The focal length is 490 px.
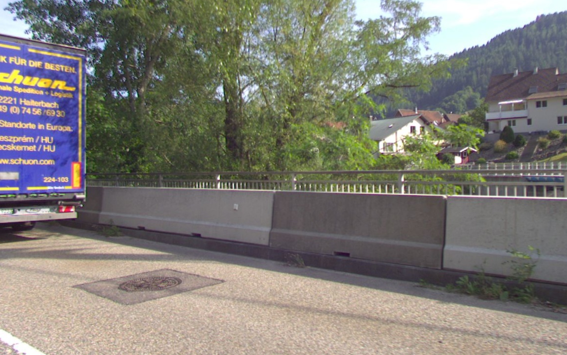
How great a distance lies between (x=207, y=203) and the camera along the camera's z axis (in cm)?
940

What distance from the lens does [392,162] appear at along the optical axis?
953 cm

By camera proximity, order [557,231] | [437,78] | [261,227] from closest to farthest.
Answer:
[557,231], [261,227], [437,78]

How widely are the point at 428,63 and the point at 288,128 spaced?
17.3 ft

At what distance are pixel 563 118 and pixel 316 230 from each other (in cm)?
8390

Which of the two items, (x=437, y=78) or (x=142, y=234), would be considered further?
(x=437, y=78)

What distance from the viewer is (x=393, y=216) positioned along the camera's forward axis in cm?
665

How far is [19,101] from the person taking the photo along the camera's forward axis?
886 centimetres

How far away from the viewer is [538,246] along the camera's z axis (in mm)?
5362

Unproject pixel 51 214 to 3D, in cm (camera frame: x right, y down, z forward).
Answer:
(-540, 83, 1166)

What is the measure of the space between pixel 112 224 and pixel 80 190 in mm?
1899

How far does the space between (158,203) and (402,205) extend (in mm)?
5855

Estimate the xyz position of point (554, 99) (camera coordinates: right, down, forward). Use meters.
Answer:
(44.16, -12.32, 78.12)

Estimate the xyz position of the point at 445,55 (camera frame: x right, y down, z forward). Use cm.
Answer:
(497, -361, 1477)

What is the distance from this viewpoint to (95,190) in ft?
32.9

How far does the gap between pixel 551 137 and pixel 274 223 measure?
79.5 meters

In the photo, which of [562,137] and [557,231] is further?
[562,137]

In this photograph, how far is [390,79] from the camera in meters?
15.4

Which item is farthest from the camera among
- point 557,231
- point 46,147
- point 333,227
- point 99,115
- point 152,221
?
point 152,221

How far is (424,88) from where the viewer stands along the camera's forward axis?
50.0 ft

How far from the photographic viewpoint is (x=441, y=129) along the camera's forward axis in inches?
380

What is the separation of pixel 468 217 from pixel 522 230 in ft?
2.10

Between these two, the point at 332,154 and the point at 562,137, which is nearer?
the point at 332,154
